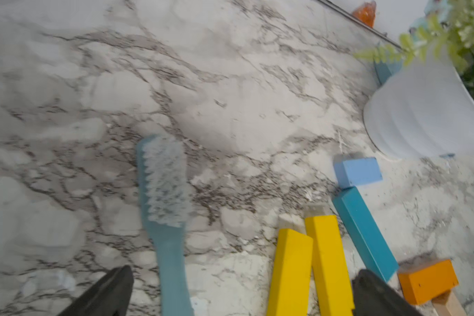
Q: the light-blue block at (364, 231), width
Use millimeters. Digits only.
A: 32
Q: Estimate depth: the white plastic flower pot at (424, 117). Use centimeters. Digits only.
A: 25.2
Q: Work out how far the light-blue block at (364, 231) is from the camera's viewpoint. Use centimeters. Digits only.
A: 24.6
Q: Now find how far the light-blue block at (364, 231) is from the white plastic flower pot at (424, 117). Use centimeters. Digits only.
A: 13.2
